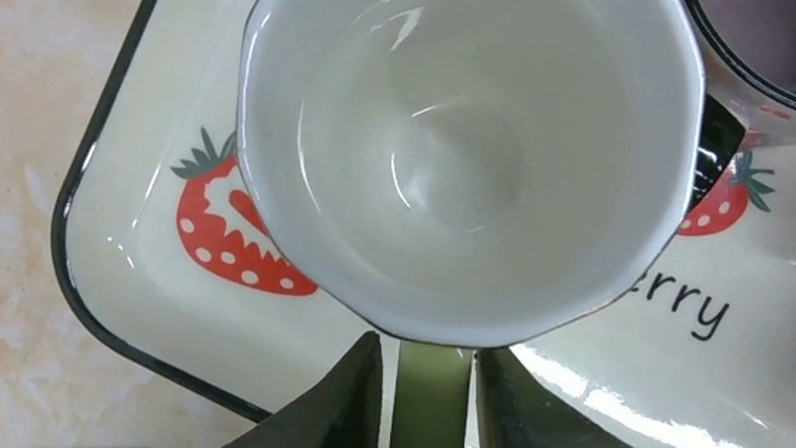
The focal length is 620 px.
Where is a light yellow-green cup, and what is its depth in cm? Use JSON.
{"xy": [470, 82], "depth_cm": 12.8}
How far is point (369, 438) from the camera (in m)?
0.119
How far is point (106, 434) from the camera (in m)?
0.238
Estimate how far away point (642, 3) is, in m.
0.106
